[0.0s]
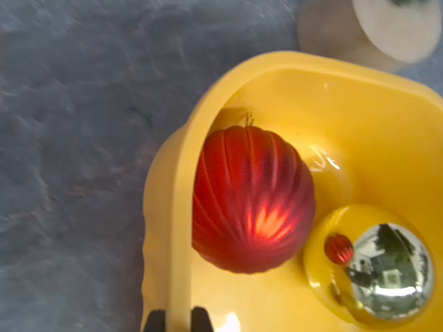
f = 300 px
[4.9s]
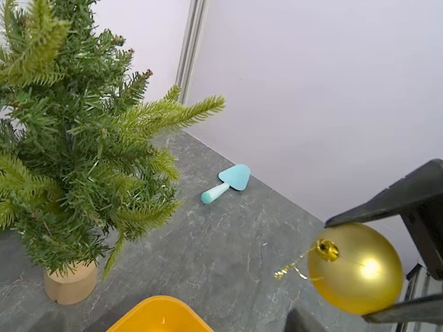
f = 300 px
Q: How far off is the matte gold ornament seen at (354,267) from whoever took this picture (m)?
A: 0.198
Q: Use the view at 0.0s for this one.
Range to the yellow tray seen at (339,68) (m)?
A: 0.126
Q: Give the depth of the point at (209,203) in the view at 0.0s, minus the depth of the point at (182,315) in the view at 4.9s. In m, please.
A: -0.287
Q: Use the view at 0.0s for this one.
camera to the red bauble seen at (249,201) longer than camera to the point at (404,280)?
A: no
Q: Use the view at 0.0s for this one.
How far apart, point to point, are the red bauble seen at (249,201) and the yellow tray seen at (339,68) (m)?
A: 0.061
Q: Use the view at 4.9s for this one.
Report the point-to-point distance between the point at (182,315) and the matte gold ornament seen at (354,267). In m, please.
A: 0.274
